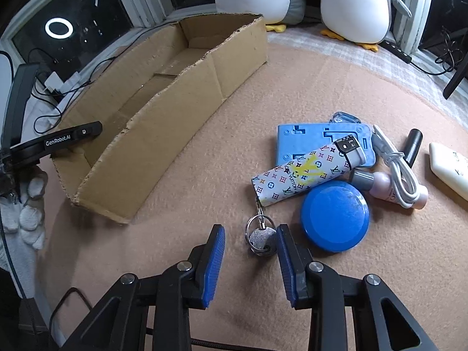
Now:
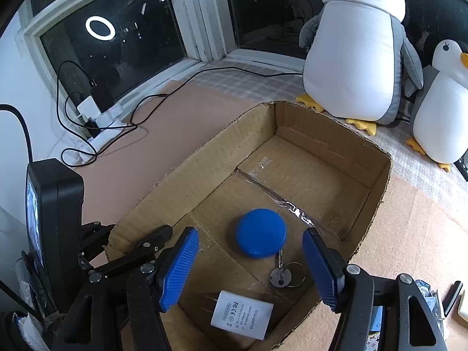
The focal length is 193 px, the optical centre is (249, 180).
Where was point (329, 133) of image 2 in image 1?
[218, 25]
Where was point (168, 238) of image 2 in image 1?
[99, 131]
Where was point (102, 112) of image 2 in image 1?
[64, 81]
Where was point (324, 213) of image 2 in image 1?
hidden
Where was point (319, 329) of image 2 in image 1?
[210, 169]
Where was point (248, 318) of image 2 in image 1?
hidden
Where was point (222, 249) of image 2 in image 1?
hidden
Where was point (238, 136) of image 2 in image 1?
[150, 49]
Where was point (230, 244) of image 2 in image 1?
hidden
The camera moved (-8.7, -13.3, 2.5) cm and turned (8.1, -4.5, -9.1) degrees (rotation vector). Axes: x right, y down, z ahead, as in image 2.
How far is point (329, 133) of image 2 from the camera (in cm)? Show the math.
Same point in image 1: (218, 25)
Lens distortion: too large to triangulate
Depth ~ 20.8 cm
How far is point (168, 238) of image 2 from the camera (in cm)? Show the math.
Same point in image 1: (99, 131)
Lens distortion: too large to triangulate
Depth ~ 19.4 cm
